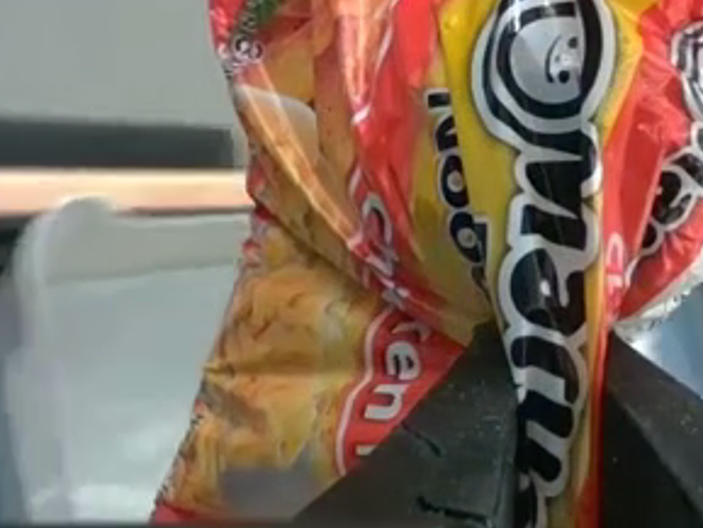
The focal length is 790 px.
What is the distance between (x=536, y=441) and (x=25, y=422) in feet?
0.590

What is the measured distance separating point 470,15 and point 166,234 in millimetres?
226

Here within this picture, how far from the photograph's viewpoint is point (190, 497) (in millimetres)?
127

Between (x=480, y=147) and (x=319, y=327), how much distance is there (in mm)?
41

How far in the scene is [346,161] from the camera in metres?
0.107

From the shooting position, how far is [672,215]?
0.086m

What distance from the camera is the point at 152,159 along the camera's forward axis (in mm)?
355

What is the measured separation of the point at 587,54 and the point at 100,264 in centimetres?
25.5

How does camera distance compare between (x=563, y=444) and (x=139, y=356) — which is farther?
(x=139, y=356)

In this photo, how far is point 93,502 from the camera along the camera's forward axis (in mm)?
296

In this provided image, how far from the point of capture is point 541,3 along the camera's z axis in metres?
0.080

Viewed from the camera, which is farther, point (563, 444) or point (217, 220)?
point (217, 220)

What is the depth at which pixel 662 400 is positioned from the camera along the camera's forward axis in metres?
0.078

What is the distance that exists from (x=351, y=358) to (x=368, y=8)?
48 millimetres

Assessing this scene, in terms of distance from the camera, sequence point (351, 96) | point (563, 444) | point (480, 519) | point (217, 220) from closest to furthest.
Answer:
1. point (480, 519)
2. point (563, 444)
3. point (351, 96)
4. point (217, 220)

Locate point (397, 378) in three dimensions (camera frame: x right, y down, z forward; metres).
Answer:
(0.007, 0.015, 0.108)

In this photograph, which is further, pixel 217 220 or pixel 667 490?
pixel 217 220

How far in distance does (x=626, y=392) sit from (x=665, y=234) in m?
0.019

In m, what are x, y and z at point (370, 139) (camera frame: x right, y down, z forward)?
(0.003, -0.016, 0.102)

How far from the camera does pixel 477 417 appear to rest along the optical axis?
77 mm

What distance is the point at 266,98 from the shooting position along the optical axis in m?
0.119

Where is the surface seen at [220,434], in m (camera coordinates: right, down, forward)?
(-0.019, 0.025, 0.123)

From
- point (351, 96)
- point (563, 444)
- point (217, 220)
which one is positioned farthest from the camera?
point (217, 220)
